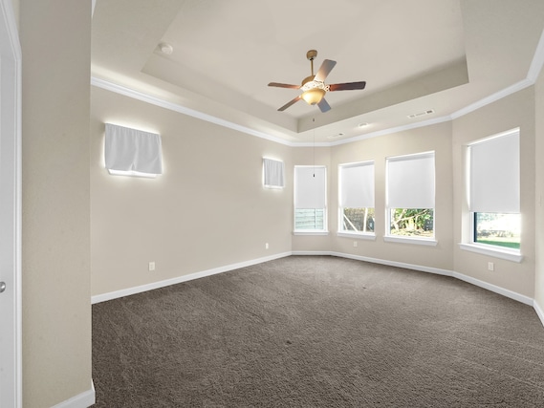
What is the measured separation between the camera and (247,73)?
139 inches

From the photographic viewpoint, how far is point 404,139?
4960 mm

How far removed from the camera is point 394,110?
415cm

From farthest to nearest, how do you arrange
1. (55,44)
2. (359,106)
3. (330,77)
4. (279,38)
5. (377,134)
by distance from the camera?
(377,134)
(359,106)
(330,77)
(279,38)
(55,44)

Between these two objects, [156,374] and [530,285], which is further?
[530,285]

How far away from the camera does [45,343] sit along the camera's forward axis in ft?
4.54

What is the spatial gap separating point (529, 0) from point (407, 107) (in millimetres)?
2111

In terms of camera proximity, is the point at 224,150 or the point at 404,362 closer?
the point at 404,362

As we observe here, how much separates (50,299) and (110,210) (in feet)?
6.86

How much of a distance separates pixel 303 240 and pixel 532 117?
433 cm

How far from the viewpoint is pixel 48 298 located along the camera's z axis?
55.0 inches

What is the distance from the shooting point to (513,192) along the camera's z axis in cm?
342

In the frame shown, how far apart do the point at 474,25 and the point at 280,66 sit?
203cm

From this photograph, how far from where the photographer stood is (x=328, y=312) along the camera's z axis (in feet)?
9.58

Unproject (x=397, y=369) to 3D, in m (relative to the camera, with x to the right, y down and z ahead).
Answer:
(0.96, 1.27, 1.93)

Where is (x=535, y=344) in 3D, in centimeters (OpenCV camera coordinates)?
(240, 128, 230)

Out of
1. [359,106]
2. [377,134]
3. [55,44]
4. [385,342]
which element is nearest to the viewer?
[55,44]

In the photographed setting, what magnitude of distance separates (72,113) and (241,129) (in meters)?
3.61

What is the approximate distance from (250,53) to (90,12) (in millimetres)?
1868

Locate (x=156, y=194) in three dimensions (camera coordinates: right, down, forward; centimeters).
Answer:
(-173, -15, 370)

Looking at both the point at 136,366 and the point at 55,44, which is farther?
the point at 136,366

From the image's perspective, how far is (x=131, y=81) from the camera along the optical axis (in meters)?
3.20

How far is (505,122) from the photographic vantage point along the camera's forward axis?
3.45 m
